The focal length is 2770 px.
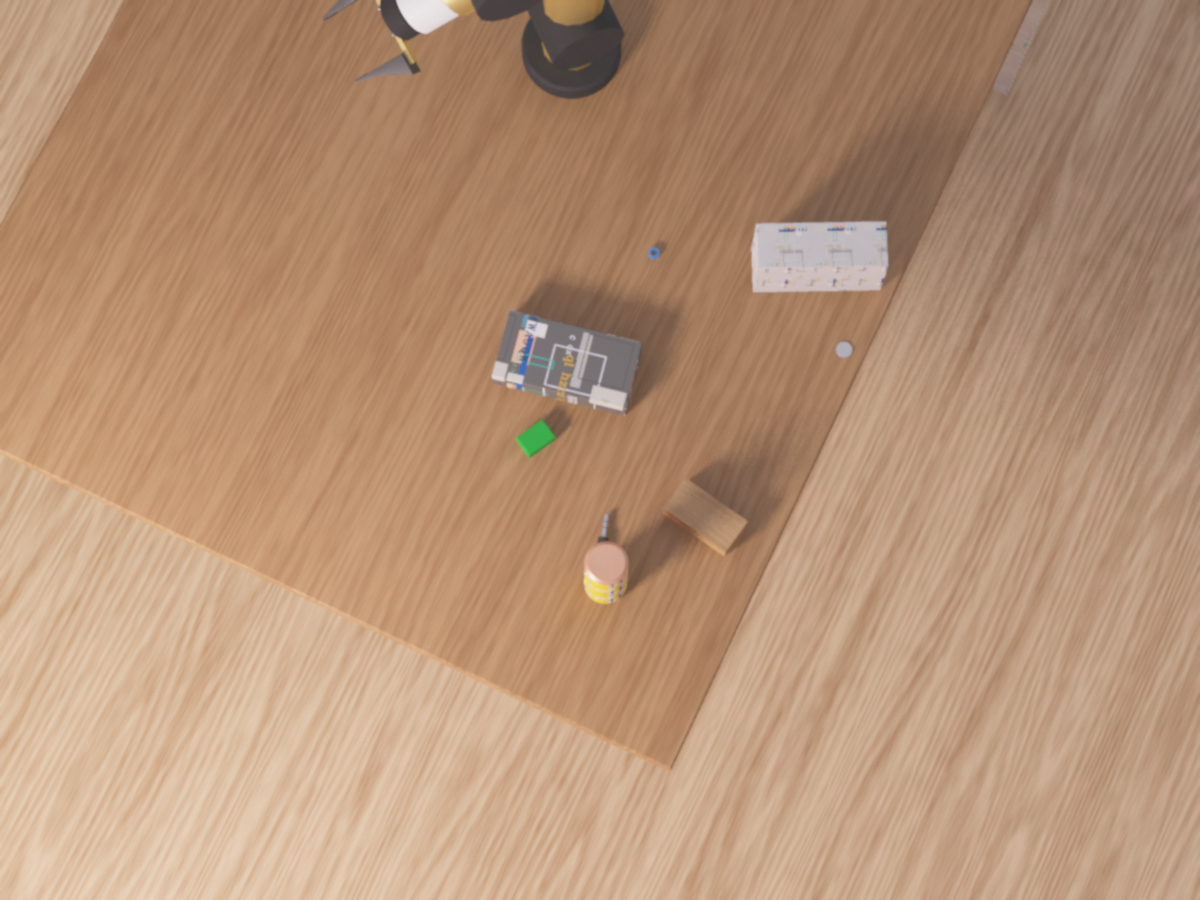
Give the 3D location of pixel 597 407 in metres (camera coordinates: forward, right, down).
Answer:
(3.487, -0.003, -0.054)

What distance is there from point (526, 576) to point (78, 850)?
1.075 metres

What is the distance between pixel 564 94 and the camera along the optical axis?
357.5cm

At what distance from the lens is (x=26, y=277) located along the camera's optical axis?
11.589 feet

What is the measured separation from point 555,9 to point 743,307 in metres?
0.450

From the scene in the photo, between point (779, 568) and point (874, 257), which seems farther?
point (779, 568)

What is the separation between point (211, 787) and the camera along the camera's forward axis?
4.165 m

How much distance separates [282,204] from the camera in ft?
11.671

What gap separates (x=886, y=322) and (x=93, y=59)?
136.8 centimetres

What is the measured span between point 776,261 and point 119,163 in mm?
860

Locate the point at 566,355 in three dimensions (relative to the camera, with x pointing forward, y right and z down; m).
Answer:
(3.473, -0.042, -0.119)

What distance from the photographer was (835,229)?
11.306 ft

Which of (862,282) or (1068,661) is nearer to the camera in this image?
(862,282)

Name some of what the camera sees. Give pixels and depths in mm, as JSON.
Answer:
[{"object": "box", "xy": [819, 256], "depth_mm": 3438}]

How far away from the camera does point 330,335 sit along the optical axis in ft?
11.538

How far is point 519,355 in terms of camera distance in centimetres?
347.3

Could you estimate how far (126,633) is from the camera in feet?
13.843
